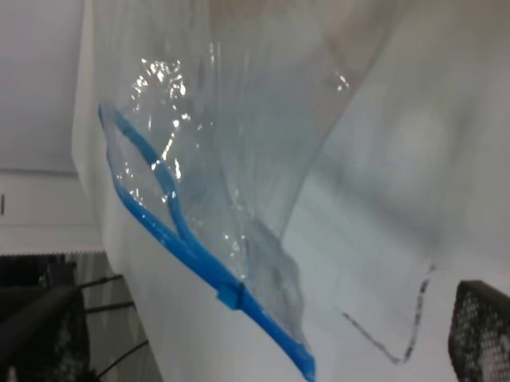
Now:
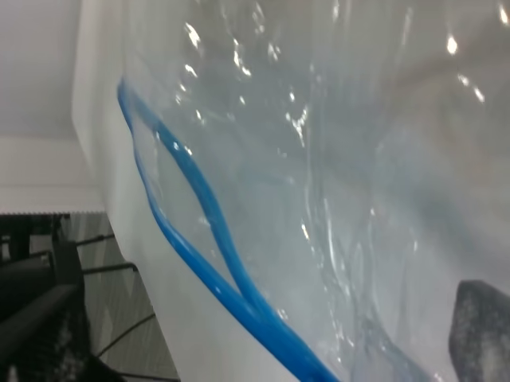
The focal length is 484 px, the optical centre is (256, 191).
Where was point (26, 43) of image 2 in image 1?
[30, 86]
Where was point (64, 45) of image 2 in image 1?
[65, 87]
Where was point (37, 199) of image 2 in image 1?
[41, 239]
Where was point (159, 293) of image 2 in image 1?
[142, 295]
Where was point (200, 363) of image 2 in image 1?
[174, 349]
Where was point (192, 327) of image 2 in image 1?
[168, 318]
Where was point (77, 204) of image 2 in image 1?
[81, 244]
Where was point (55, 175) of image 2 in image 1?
[59, 215]
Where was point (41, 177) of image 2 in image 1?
[45, 217]
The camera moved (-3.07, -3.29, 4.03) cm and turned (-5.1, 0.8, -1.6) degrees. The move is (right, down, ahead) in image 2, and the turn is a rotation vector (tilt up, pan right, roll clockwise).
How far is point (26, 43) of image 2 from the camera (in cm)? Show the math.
Same point in image 1: (30, 86)
Lens distortion: small
Without the rotation = (30, 86) rotated by (5.1, -0.8, 1.6) degrees = (20, 32)
Shift in y = 32 − 43 = -11 px
Pixels from centre = 32 − 191 = -159 px
Depth = (focal length × move down − pixels from centre × move ahead) / shift = (484 × (-3.29) − (-159) × 4.03) / (-11) = (-1592.36 − (-640.77)) / (-11) = -951.59 / (-11) = 86.5 cm
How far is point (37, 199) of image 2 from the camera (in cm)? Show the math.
Same point in image 1: (41, 239)
Lens distortion: small
Without the rotation = (41, 239) rotated by (5.1, -0.8, 1.6) degrees = (33, 190)
Shift in y = 190 − 199 = -9 px, too small to triangulate
Estimated depth ≈ 175.7 cm
